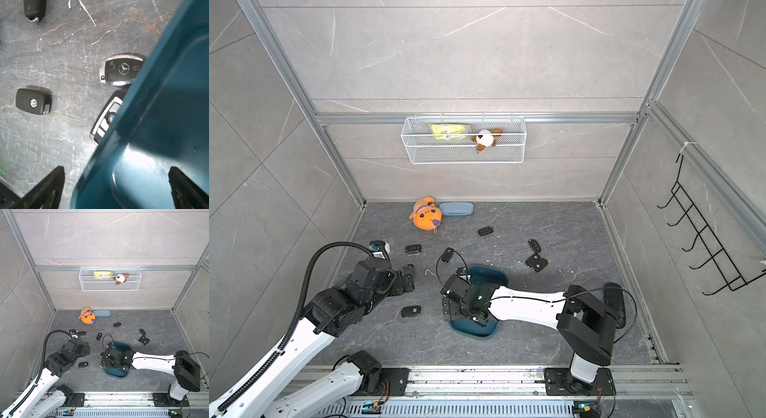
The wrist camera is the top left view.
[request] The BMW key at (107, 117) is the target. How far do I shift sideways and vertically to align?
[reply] left: 1.5 cm, up: 1.1 cm
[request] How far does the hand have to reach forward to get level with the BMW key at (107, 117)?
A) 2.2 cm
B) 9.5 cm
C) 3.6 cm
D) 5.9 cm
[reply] D
